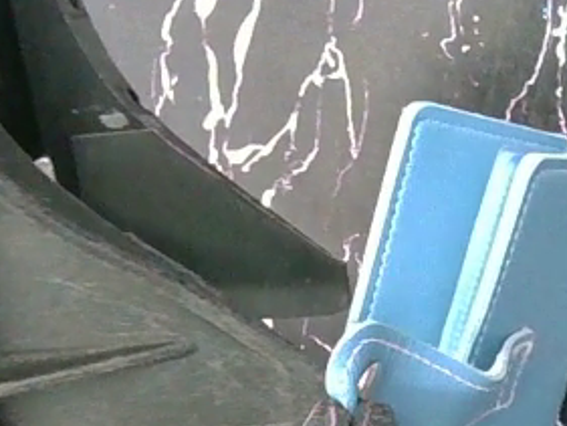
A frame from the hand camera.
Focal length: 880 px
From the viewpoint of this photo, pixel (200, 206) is 0.25 m away.
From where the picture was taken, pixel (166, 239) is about 0.25 m away.
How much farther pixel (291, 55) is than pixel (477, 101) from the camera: 0.06 m.
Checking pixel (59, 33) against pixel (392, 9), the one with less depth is pixel (59, 33).
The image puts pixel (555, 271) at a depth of 0.21 m.
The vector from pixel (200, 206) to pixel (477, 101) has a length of 0.09 m.
